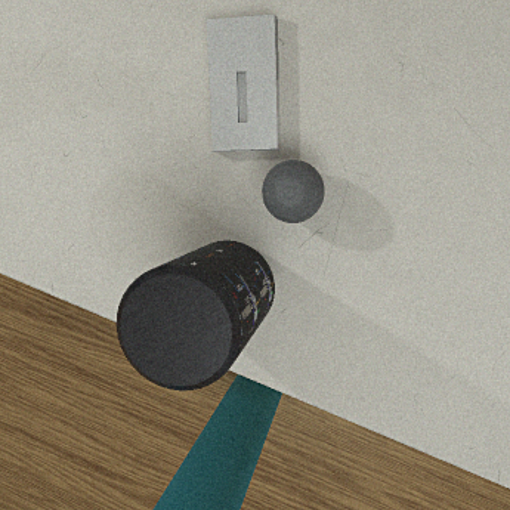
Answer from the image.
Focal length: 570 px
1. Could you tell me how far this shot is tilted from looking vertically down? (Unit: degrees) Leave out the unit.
13
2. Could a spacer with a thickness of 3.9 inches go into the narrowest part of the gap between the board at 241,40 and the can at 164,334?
no
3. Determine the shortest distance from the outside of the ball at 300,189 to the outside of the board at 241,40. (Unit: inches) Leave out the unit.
0.4
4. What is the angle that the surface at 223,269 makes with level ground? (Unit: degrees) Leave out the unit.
90
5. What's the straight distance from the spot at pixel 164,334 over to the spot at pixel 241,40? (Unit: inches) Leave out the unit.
7.8
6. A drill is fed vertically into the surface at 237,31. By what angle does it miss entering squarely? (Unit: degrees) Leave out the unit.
0
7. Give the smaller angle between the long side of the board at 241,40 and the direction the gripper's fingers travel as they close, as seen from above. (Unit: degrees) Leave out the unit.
87
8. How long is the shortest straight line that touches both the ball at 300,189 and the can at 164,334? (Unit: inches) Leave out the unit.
1.1
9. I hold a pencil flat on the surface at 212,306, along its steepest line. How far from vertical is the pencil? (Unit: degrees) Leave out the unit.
90
